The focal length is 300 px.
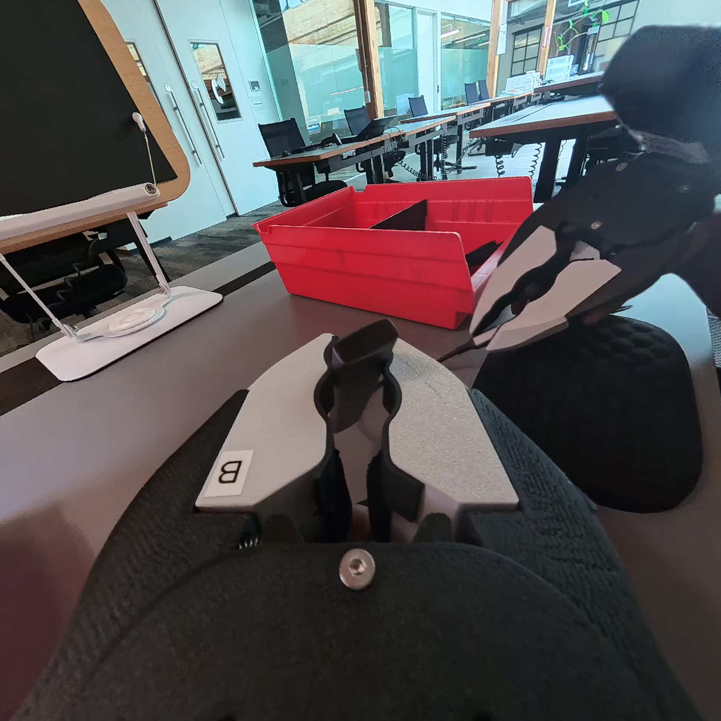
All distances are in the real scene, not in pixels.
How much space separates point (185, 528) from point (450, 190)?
476mm

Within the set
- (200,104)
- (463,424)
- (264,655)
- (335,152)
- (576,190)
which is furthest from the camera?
(200,104)

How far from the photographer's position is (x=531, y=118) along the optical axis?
1.48 m

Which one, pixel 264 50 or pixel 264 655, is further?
pixel 264 50

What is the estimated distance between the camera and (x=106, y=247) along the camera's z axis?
1.37 m

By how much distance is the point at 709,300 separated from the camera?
0.24 metres

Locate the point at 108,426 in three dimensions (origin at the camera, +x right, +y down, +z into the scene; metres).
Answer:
(-0.238, 0.062, 0.285)

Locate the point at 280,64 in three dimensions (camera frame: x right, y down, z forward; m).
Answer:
(-1.185, -4.372, 4.472)

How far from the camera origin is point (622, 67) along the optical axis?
138 millimetres

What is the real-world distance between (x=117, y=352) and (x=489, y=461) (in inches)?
18.46

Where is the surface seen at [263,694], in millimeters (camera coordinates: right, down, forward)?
(-12, 42, 38)

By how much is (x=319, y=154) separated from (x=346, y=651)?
8.311ft

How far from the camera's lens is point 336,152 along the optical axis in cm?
221.1

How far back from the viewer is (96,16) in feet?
1.16

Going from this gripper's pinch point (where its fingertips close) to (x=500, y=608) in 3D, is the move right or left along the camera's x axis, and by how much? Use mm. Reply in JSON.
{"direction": "right", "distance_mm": 21}

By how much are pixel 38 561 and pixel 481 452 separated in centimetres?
28.3

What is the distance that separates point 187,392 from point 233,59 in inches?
234.13

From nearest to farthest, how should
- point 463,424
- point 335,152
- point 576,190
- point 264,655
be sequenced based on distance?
point 264,655, point 463,424, point 576,190, point 335,152

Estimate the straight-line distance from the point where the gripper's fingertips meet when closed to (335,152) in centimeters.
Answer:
255.3

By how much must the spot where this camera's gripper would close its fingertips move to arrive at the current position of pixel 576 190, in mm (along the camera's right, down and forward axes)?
(153, -110, 70)

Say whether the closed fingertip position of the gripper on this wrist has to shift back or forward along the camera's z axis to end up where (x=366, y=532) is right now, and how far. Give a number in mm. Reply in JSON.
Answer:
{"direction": "forward", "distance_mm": 30}

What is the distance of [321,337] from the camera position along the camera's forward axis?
122mm

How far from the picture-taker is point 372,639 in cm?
4.2

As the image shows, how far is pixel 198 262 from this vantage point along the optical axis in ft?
10.38

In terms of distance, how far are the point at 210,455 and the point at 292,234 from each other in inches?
13.34

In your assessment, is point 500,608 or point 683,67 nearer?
point 500,608

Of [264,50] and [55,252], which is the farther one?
[264,50]
